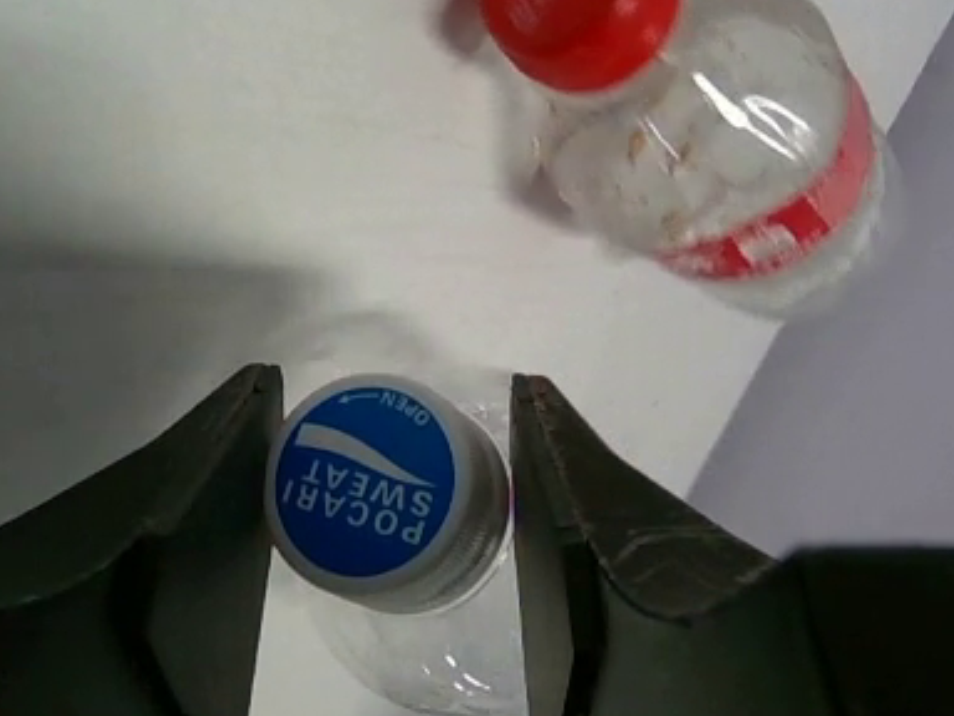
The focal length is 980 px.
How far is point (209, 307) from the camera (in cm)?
15.0
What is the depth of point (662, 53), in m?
0.157
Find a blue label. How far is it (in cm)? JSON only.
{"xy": [363, 481], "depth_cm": 11.9}
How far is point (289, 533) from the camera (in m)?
0.120
